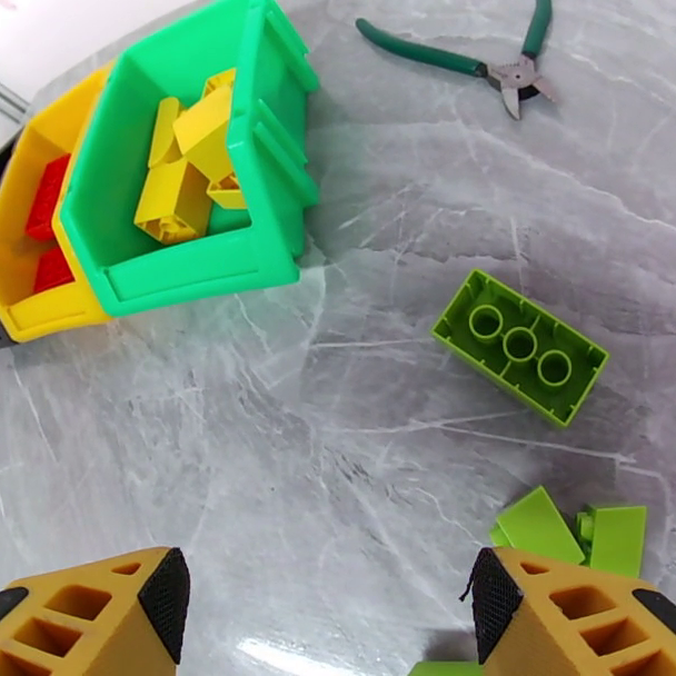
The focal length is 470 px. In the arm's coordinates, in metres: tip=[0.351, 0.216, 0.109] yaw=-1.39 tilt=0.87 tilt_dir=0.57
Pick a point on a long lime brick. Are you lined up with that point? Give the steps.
Long lime brick: pixel (520, 345)
Spot straight below the gripper: (431, 530)
Offset right in the image ≈ 0.042 m
Offset up in the image ≈ 0.068 m
Image right, in the arm's axes = (cos(yaw), sin(yaw)) = (cos(-1.39), sin(-1.39)) = (0.180, -0.984)
Image up, in the arm's axes = (-sin(yaw), cos(yaw)) = (0.984, 0.180)
Move = offset right * image right + offset up * image up = 0.042 * (0.180, -0.984) + 0.068 * (0.984, 0.180) = (0.074, -0.029) m
New position = tip + move = (0.351, 0.216) + (0.074, -0.029) = (0.425, 0.187) m
Length of the move = sqrt(0.074^2 + (-0.029)^2) = 0.079 m
Lined up (within 0.02 m)? 0.079 >= 0.02, so no
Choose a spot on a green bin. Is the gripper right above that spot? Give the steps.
Green bin: pixel (190, 277)
Spot straight below the gripper: (431, 530)
Offset right in the image ≈ -0.098 m
Offset up in the image ≈ 0.114 m
Image right, in the arm's axes = (cos(yaw), sin(yaw)) = (cos(-1.39), sin(-1.39)) = (0.180, -0.984)
Image up, in the arm's axes = (-sin(yaw), cos(yaw)) = (0.984, 0.180)
Move = offset right * image right + offset up * image up = -0.098 * (0.180, -0.984) + 0.114 * (0.984, 0.180) = (0.095, 0.117) m
New position = tip + move = (0.351, 0.216) + (0.095, 0.117) = (0.446, 0.333) m
Length of the move = sqrt(0.095^2 + 0.117^2) = 0.151 m
Lined up (within 0.02 m)? 0.151 >= 0.02, so no
